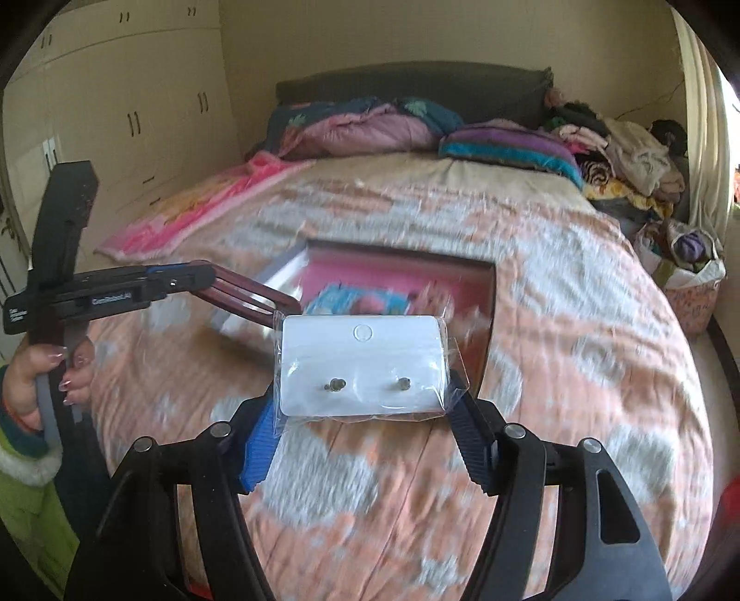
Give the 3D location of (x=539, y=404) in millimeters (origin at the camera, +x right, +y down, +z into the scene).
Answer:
(160, 95, 217)

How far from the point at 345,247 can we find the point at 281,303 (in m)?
0.216

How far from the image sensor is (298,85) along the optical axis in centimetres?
181.9

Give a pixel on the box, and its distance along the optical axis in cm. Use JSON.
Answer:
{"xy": [491, 297], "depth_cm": 30.8}

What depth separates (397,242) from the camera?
49.0 centimetres

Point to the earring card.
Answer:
(364, 364)

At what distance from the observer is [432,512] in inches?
6.55

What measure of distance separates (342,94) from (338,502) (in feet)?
7.751

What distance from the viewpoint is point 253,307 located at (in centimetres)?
23.3

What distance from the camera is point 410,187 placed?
70.5cm

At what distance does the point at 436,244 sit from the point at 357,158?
0.965 meters

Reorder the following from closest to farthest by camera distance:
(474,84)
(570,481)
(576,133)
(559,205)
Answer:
(570,481) → (559,205) → (576,133) → (474,84)

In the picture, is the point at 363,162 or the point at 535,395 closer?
the point at 535,395

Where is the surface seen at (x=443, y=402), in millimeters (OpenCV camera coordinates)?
(26, 34, 92)

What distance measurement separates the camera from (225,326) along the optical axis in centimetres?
32.6

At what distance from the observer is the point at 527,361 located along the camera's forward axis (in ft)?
0.840

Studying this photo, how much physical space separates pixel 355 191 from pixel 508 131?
2.562 feet

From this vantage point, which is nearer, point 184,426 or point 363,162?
point 184,426

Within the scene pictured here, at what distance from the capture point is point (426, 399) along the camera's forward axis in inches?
3.61
